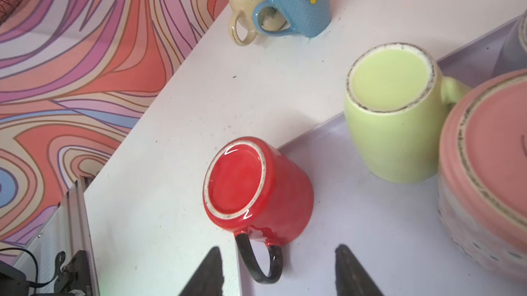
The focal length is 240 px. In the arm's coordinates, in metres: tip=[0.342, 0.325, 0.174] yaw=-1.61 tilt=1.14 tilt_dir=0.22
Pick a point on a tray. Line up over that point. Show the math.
Tray: pixel (371, 261)
Spot straight below the gripper: (359, 280)
Gap right in the picture ≈ 0.014 m
Gap up in the picture ≈ 0.013 m
Picture right, in the arm's axes = (cos(yaw), sin(yaw)) = (cos(-1.61), sin(-1.61)) = (-0.039, -0.999)
Picture up, in the arm's axes = (-sin(yaw), cos(yaw)) = (0.999, -0.039)
Move = gap right × picture right + gap up × picture up = 0.014 × (-0.039, -0.999) + 0.013 × (0.999, -0.039) = (0.012, -0.014) m
Goal = tip + move = (0.342, 0.325) + (0.012, -0.014) = (0.354, 0.311) m
Length of the move = √(0.012² + (-0.014)²) = 0.018 m
Lined up already (within 0.02 m)? 0.018 < 0.02, so yes
